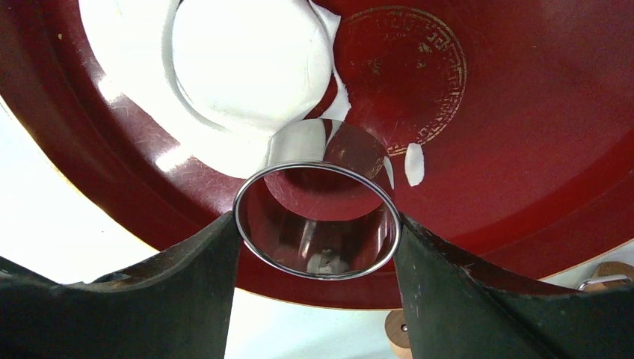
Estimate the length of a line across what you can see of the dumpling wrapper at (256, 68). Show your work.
Actual size ≈ 6.4 cm
Opposite edges: (173, 68), (332, 68)
Size in the image = 332 - 173 = 159 px
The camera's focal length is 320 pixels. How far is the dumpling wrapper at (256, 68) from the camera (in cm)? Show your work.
Distance = focal length * actual size / size in the image = 320 * 6.4 / 159 = 12.9 cm
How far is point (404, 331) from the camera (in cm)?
24.0
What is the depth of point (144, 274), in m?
0.076
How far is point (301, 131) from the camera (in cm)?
13.4
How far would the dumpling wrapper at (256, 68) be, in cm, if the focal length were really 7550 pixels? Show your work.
Distance = focal length * actual size / size in the image = 7550 * 6.4 / 159 = 303.9 cm
